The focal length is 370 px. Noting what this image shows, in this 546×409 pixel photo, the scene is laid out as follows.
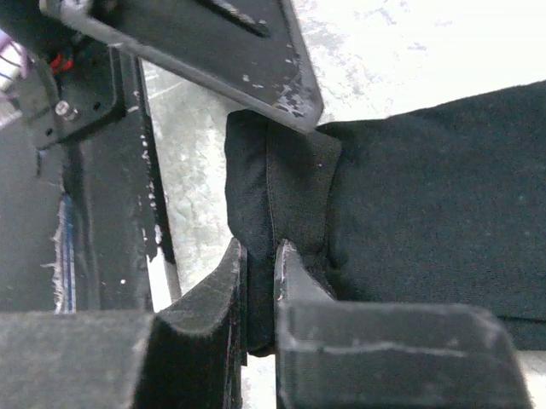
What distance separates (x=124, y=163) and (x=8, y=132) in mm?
122

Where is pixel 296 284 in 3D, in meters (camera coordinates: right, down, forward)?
(0.006, 0.021, 0.096)

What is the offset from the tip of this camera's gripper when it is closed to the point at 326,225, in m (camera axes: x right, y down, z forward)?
(0.024, -0.009, 0.013)

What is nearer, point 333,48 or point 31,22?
point 333,48

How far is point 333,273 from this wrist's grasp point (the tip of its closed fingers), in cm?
2.9

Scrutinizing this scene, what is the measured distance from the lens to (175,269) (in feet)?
0.639

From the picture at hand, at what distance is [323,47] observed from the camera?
20.9cm

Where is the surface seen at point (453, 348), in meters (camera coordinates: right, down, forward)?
(0.016, 0.012, 0.031)

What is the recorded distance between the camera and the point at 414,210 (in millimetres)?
151

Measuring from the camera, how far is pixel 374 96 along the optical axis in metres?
0.186

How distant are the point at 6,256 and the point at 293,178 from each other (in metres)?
0.199

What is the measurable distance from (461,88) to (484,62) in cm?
1.7

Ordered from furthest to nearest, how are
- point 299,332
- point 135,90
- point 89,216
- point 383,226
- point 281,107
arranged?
point 135,90, point 89,216, point 383,226, point 281,107, point 299,332

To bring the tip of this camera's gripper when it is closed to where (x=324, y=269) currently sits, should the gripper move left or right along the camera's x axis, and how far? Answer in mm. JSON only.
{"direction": "right", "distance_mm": 22}

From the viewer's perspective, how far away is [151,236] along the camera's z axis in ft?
0.677

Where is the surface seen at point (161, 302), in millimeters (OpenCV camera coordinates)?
(-56, 50, 190)

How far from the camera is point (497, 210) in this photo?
0.452 feet

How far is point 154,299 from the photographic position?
0.629ft

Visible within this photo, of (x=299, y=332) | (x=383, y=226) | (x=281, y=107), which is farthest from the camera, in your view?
(x=383, y=226)

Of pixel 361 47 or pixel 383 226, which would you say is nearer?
pixel 383 226

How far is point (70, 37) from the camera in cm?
26.6

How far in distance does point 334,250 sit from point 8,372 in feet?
0.442

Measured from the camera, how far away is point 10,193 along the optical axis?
25.7cm

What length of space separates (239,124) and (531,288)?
0.125 m

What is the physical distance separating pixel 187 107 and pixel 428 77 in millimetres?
140

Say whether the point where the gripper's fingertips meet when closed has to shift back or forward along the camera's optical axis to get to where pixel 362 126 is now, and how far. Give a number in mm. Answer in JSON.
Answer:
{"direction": "forward", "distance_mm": 24}

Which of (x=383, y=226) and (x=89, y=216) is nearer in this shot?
(x=383, y=226)
